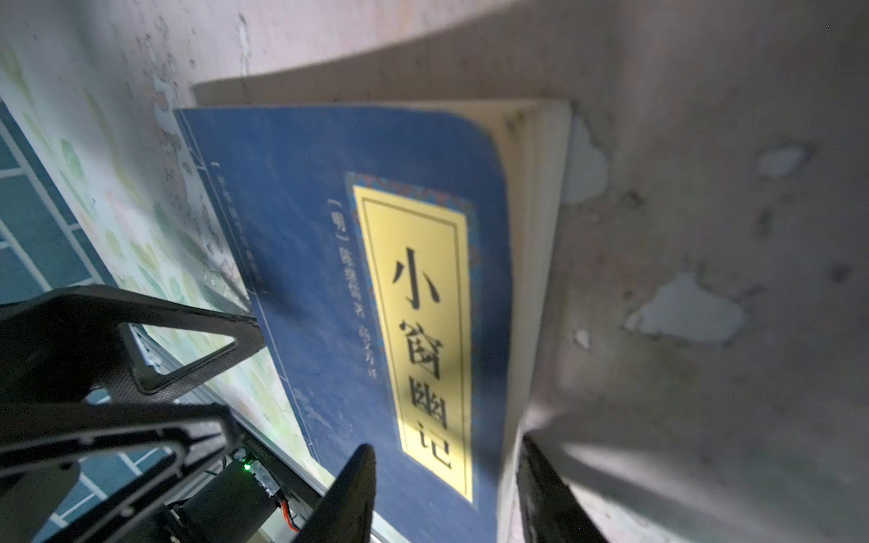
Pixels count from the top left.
**Could you work out the 3D offset from the gripper's fingertips to the yellow label? Three numbers please, in cm, along the camera axes: x forward, y right, z down.**
(-3.6, -0.4, -5.9)

**Find x, y, z, in cm, such that the book is at the fingertip point plus (x, y, z) along the camera axes x forward, y right, z down.**
(-3.5, -0.9, -6.4)

